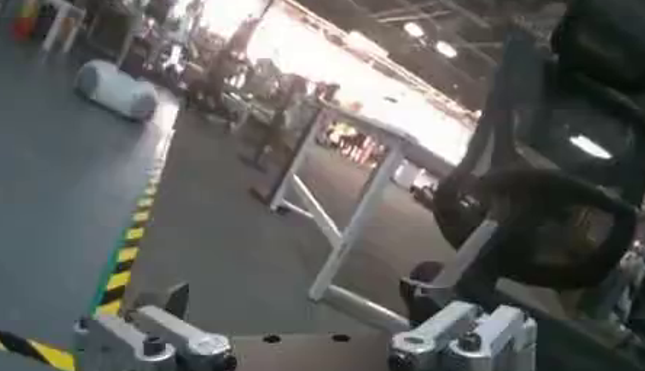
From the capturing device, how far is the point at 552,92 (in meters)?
1.065

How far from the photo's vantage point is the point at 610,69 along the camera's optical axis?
107.6 cm

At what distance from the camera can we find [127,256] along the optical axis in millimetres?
1480

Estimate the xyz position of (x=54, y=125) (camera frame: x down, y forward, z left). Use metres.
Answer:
(-0.317, 2.429, 1.430)

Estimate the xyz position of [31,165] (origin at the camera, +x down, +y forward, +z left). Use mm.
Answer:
(-78, 1759, 1131)

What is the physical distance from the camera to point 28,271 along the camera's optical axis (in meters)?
1.135

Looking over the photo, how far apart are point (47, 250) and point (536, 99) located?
1.282m

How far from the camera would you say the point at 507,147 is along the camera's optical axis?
0.989 metres

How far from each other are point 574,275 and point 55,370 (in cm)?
104.7

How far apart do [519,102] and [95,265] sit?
3.833 feet

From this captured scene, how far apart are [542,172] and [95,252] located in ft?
4.098

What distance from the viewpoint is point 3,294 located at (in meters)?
1.004

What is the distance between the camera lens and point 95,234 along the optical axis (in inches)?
59.28

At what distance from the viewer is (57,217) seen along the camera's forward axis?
148.9 cm

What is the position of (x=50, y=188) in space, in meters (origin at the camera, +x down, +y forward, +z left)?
(0.011, 1.669, 0.998)

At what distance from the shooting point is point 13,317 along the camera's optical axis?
95.4 cm
